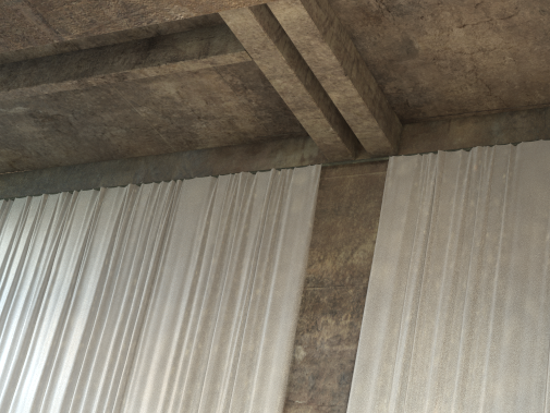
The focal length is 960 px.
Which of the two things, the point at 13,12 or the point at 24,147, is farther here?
the point at 24,147

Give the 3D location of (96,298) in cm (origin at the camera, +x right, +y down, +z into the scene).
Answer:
(-274, 143, 1512)

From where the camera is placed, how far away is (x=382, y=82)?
13.5 metres

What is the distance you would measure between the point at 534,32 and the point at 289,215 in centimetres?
437

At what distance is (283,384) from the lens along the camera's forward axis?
12.7 m

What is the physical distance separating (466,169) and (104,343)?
595 cm

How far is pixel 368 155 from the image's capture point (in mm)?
14279

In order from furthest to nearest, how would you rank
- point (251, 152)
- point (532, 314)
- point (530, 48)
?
1. point (251, 152)
2. point (530, 48)
3. point (532, 314)

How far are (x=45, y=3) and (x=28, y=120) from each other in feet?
39.6

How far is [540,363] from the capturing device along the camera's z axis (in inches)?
437

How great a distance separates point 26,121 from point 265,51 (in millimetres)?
5415

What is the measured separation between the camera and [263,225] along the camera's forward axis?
14262mm

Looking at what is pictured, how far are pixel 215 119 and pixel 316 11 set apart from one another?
3.59 meters

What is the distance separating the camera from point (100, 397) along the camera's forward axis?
1399 cm

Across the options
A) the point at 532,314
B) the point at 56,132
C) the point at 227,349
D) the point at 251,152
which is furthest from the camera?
the point at 56,132

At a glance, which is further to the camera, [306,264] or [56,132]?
[56,132]

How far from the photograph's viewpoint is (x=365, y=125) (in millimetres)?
13550

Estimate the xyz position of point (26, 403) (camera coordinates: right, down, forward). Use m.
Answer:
(-3.71, 2.97, 14.63)

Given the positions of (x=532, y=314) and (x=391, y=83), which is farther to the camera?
(x=391, y=83)

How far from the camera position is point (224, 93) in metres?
14.5

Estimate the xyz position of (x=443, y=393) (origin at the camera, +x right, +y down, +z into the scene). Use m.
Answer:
(2.08, 2.31, 11.54)

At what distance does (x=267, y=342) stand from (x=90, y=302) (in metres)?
3.37

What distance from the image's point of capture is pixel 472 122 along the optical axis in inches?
539
